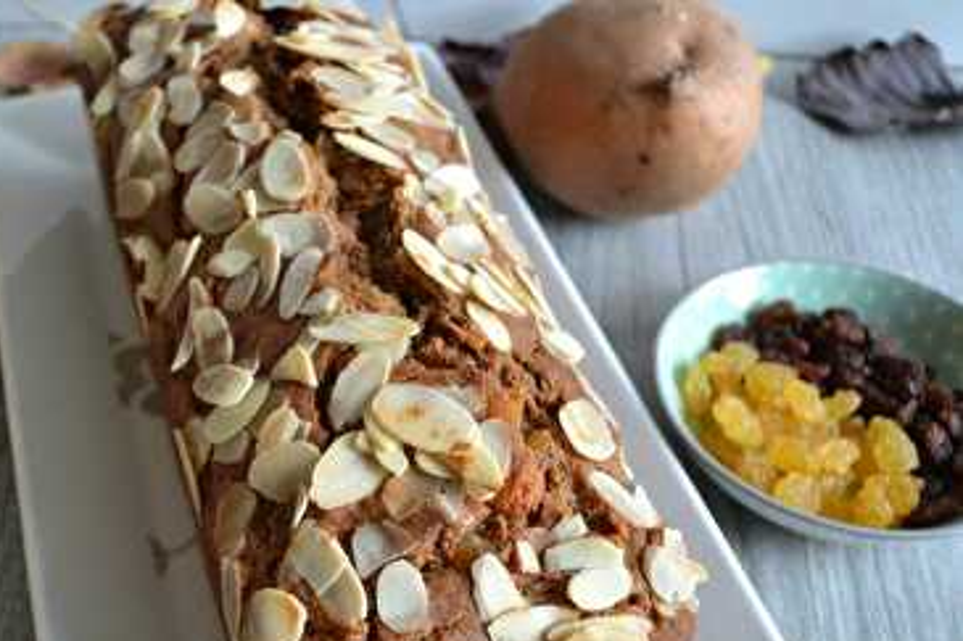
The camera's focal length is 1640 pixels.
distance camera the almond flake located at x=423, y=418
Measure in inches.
I'd estimate 15.2in.

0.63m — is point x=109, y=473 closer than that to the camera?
Yes

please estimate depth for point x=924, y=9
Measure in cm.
61.0cm.

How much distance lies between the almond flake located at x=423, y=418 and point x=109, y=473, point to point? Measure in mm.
It comes to 111mm.

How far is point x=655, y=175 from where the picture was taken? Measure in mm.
Somewhere near 516mm.

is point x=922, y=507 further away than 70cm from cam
No

